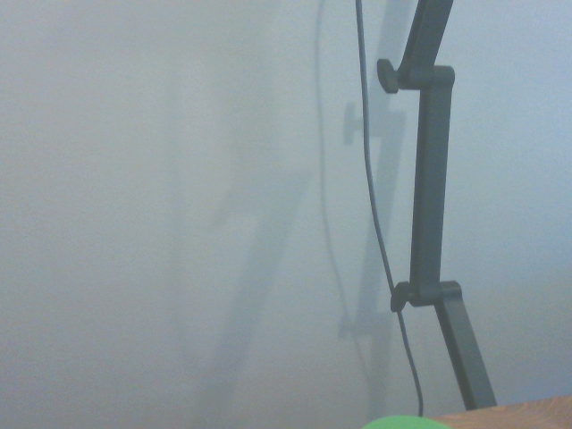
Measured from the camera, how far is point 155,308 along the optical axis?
27.95 inches

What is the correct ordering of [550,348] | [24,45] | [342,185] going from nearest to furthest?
[24,45]
[342,185]
[550,348]

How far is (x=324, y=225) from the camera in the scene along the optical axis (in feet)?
2.397

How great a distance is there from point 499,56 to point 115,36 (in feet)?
1.547

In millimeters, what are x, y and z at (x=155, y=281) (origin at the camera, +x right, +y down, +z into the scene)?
(-165, 77, 695)

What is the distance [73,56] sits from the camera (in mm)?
576

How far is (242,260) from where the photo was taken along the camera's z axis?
2.353ft

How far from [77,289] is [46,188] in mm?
134

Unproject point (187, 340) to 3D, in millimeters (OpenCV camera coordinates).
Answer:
(-131, 163, 739)

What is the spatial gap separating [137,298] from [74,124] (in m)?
0.231

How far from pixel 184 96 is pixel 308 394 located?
19.13 inches

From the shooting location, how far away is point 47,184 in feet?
2.020

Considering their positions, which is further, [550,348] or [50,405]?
[550,348]

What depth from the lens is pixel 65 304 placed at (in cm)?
67.5

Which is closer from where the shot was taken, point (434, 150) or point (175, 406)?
point (434, 150)

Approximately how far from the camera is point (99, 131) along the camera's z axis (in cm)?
60.9

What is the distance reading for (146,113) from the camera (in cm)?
61.5

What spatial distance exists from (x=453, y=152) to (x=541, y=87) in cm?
14.5

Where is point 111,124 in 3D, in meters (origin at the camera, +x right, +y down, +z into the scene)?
(-0.193, -0.108, 0.610)

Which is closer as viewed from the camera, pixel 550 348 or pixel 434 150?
pixel 434 150

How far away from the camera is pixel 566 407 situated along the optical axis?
1.552 feet

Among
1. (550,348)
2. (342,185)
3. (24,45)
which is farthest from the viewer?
(550,348)

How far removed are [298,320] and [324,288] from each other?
6.1cm
